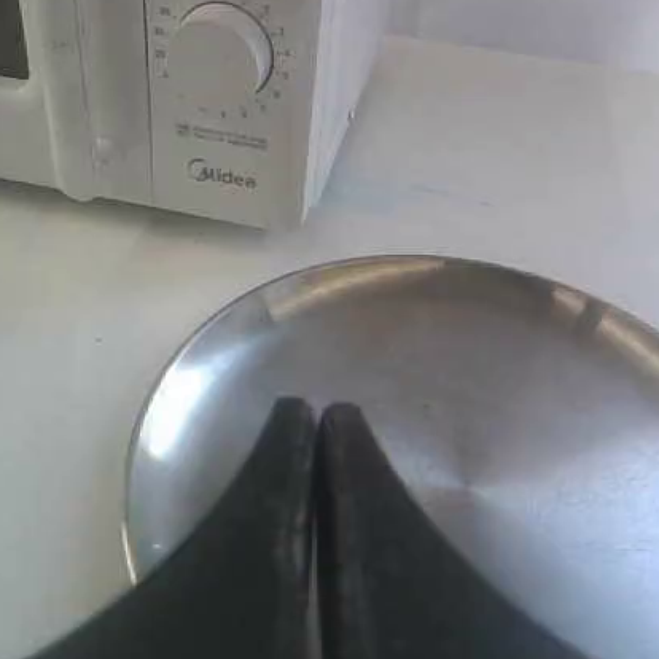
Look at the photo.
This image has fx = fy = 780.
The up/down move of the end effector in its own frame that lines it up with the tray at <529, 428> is 11.6 cm down.
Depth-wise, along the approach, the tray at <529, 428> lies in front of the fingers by 18.5 cm.
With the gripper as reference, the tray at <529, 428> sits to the right.
